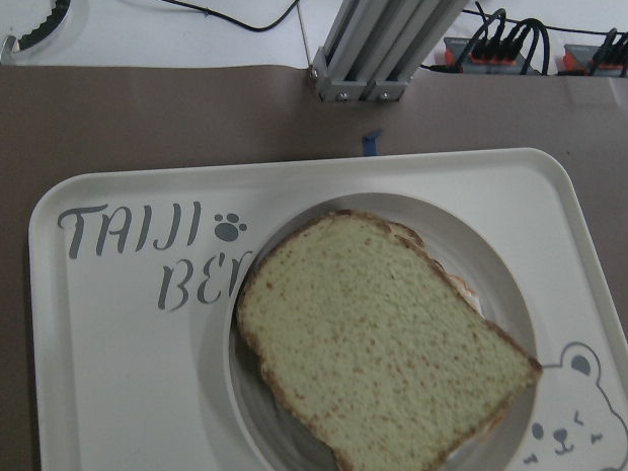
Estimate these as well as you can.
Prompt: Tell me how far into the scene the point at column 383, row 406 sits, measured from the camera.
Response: 241mm

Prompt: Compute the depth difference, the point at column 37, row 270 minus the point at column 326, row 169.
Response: -66mm

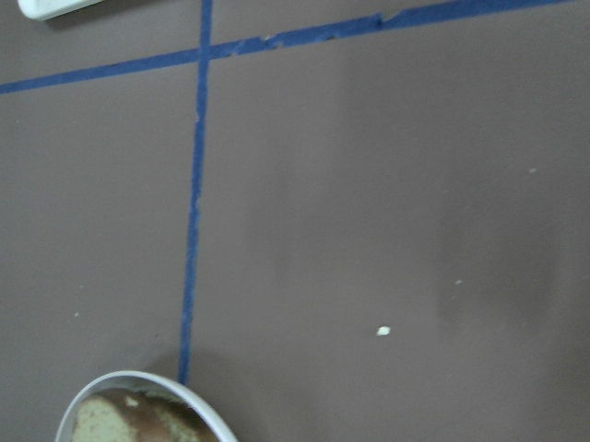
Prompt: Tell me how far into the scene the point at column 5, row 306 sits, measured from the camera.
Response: 421mm

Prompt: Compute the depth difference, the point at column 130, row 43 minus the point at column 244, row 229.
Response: 54mm

